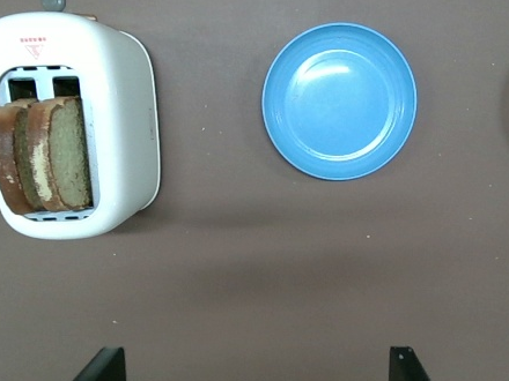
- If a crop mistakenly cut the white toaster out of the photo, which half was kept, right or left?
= right
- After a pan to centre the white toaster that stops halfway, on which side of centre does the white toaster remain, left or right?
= left
